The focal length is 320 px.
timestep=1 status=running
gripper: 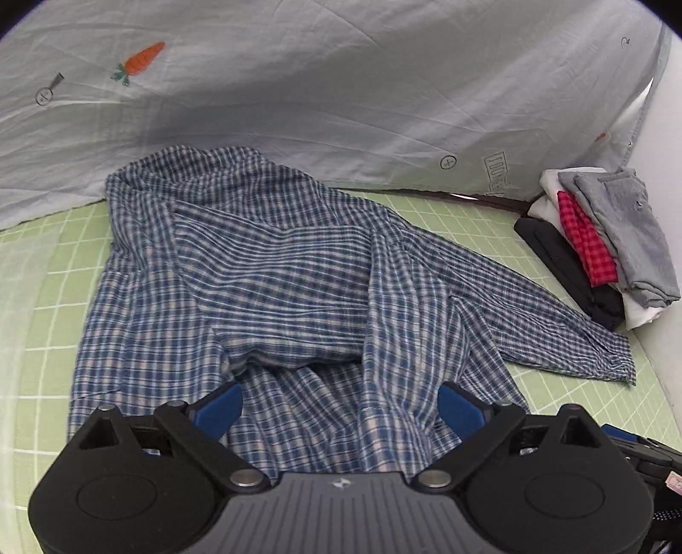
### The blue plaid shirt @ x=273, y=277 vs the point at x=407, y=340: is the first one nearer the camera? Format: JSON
{"result": false}

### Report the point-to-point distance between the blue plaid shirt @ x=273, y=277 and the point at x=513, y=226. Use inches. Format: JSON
{"result_in": 19.2}

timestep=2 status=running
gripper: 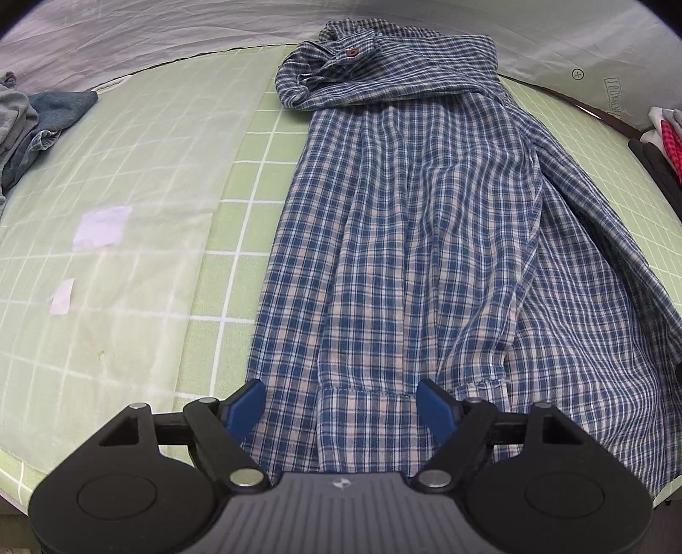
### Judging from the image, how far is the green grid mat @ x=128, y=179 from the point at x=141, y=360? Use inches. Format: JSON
{"result_in": 7.2}

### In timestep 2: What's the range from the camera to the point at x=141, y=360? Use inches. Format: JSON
{"result_in": 6.5}

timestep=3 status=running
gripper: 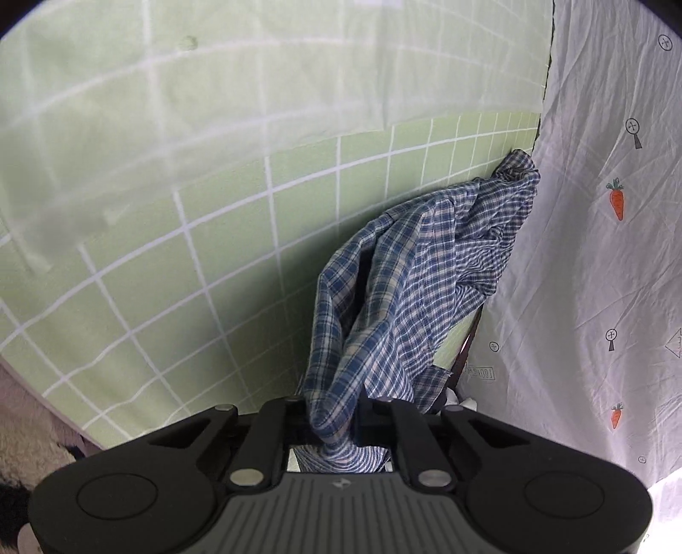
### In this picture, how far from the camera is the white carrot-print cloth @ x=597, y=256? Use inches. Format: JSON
{"result_in": 17.4}

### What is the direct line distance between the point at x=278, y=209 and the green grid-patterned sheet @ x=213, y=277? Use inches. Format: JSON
{"result_in": 1.9}

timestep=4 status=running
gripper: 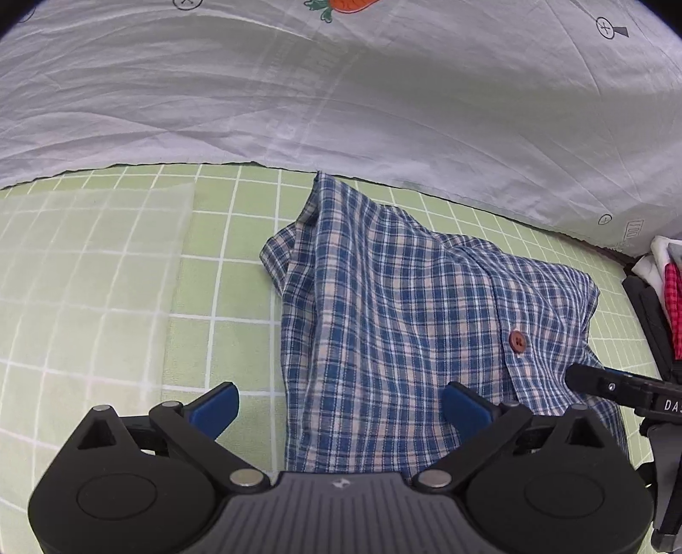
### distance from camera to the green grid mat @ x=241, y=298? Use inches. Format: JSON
{"result_in": 7.8}

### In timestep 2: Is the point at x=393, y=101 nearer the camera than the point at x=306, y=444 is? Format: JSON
{"result": false}

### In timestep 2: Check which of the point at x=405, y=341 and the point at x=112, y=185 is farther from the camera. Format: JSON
{"result": "point at x=112, y=185"}

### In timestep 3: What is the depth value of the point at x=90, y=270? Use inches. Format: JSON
{"result_in": 3.9}

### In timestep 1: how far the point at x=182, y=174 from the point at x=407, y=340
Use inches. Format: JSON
{"result_in": 13.1}

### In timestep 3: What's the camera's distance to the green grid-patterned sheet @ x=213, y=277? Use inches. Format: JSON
{"result_in": 5.9}

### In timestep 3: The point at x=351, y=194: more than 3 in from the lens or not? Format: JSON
{"result": true}

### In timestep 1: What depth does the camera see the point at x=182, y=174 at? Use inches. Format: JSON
{"result_in": 13.3}

